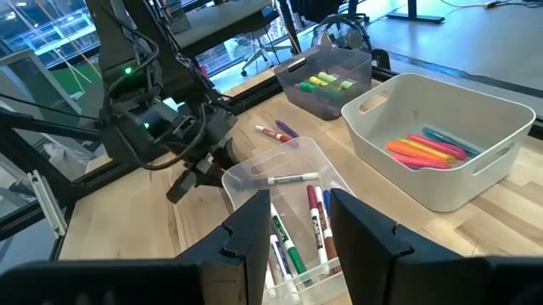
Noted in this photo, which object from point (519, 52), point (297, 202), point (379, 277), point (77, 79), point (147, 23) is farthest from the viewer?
point (77, 79)

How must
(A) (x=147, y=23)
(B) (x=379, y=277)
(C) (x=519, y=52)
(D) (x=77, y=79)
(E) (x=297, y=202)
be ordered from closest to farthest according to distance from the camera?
(B) (x=379, y=277) → (E) (x=297, y=202) → (A) (x=147, y=23) → (C) (x=519, y=52) → (D) (x=77, y=79)

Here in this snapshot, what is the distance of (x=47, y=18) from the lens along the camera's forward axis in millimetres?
2820

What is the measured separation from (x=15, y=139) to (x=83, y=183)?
0.161m

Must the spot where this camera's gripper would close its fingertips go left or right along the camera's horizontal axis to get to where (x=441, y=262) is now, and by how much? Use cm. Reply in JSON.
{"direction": "right", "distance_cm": 1.6}

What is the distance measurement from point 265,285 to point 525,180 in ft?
1.081

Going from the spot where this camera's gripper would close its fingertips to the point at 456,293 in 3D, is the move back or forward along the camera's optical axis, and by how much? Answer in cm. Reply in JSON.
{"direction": "back", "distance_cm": 6.8}

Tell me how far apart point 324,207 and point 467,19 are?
310.9 cm

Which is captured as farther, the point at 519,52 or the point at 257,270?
the point at 519,52

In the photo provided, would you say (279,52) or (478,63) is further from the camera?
(279,52)

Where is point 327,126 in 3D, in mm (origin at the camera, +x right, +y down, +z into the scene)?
(99, -50, 535)

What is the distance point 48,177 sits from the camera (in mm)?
588

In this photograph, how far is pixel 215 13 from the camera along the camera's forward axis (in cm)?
111.8

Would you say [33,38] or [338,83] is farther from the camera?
[33,38]

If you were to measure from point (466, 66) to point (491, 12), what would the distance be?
101.4 cm

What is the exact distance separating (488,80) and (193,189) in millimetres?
2102

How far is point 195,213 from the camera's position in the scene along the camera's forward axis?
467mm

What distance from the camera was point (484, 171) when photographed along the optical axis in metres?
0.295

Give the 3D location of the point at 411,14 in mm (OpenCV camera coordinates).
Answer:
(1474, -1515, 2996)

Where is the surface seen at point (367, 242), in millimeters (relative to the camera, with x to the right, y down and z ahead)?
(23, 23, 70)

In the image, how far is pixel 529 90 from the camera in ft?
5.346

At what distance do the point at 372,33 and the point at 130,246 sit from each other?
333.5 centimetres

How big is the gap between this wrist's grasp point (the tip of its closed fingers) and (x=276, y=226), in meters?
0.286

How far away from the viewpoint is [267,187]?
0.459 m

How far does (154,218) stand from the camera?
0.494m

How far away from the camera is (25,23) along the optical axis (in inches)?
109.33

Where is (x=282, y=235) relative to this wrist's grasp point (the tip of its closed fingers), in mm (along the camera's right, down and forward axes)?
(-3, 92, 257)
